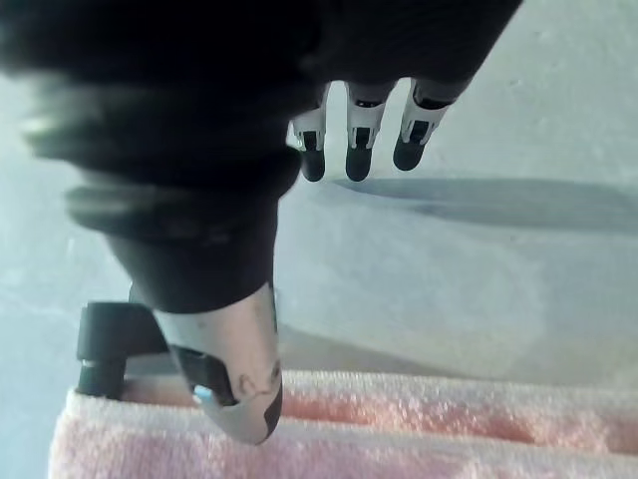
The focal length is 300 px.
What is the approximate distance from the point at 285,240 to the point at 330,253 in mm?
30

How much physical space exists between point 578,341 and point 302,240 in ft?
0.49

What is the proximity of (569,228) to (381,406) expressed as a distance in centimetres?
13.6

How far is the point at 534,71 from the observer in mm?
187

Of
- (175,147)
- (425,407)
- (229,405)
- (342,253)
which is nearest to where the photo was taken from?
(175,147)

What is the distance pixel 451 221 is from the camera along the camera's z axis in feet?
0.57

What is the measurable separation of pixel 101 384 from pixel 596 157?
11.12 inches

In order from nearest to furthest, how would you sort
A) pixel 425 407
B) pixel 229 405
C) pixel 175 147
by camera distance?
1. pixel 175 147
2. pixel 229 405
3. pixel 425 407

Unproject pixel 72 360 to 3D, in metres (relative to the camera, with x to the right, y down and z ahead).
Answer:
(-0.157, 0.073, 0.199)

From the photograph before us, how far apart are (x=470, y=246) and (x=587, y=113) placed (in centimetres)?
10.8

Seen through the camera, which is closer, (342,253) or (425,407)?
(425,407)

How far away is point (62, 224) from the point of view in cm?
23.5

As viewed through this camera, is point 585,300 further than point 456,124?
No

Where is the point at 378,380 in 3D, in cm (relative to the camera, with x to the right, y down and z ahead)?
(3.3, 6.3, 14.5)

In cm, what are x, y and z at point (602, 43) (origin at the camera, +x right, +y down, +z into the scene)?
(18.5, -13.0, 18.4)

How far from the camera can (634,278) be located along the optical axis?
0.480ft

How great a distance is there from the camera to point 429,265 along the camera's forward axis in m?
0.17

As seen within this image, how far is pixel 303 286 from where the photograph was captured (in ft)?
0.59

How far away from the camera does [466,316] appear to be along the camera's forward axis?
157 mm

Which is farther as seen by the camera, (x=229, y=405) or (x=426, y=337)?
(x=426, y=337)

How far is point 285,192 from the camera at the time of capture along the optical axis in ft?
0.20

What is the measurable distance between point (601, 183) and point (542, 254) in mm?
54

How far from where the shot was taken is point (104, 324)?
0.477ft
